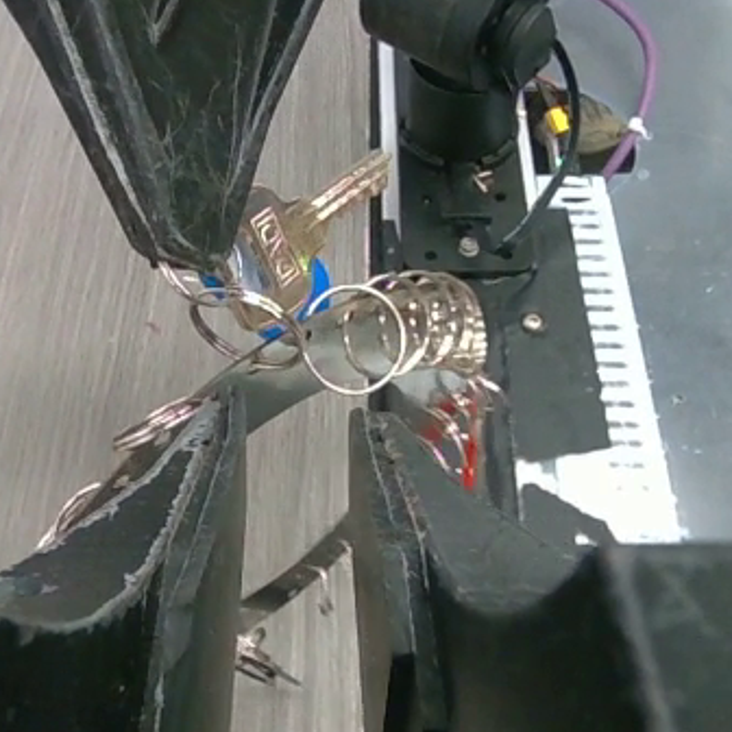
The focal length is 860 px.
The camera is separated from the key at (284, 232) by 0.16 m.
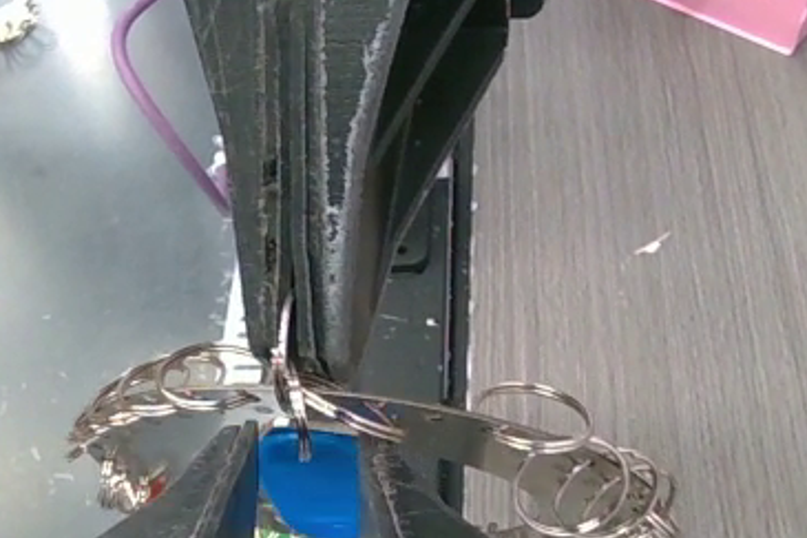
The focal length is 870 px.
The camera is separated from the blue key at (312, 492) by 0.16 m.
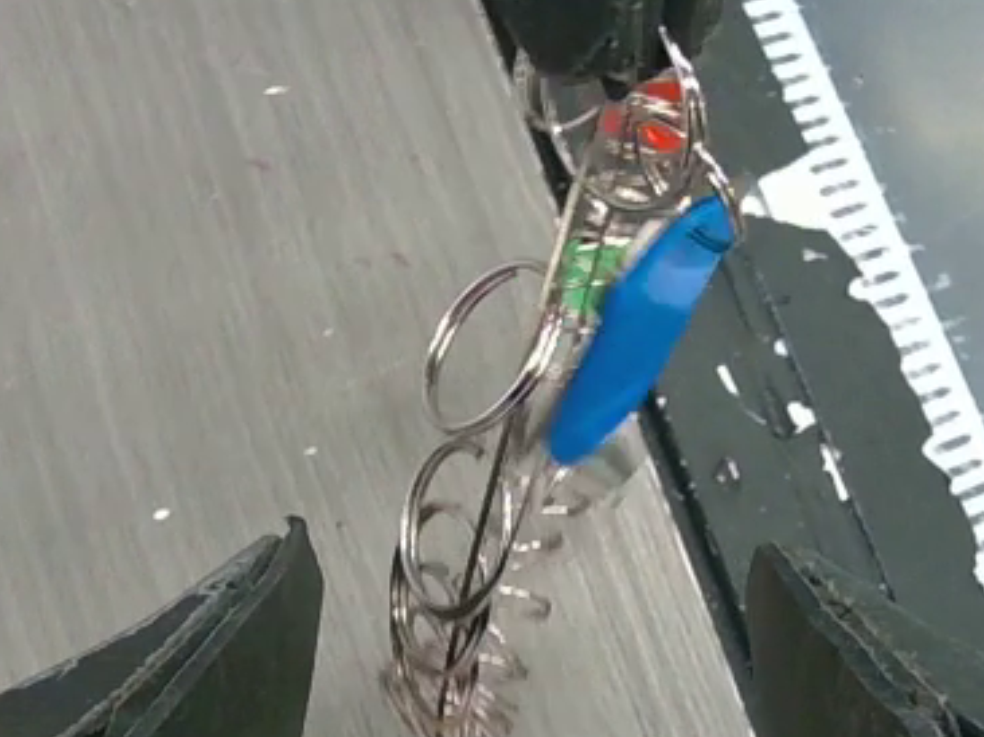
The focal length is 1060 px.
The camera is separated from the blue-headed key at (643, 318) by 0.13 m.
